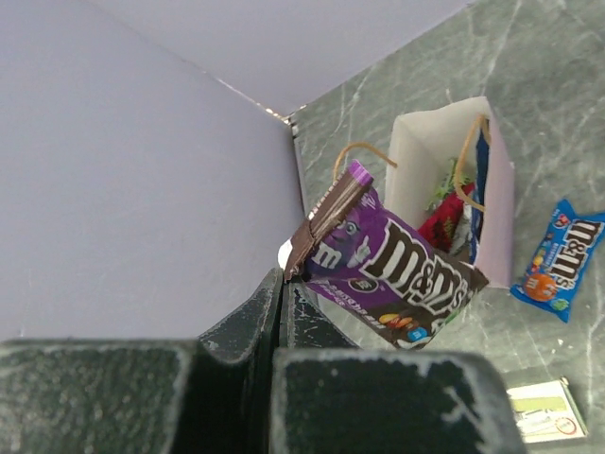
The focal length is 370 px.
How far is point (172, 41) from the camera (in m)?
0.56
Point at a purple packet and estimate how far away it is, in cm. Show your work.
Pixel: (372, 265)
Endpoints: (357, 316), (420, 235)
Size in the image = sqrt((420 - 357)^2 + (316 - 235)^2) = 103 px
True size ≈ 4.4 cm
Distance = focal length * true size / size in the image = 370 * 4.4 / 103 = 15.8 cm
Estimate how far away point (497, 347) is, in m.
0.45
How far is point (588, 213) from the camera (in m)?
0.42
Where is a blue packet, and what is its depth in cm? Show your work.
Pixel: (553, 276)
Endpoints: (538, 307), (584, 215)
Size in the image = sqrt((584 - 538)^2 + (307 - 215)^2) = 103 px
True size ≈ 11.4 cm
Distance = focal length * true size / size in the image = 370 * 11.4 / 103 = 41.0 cm
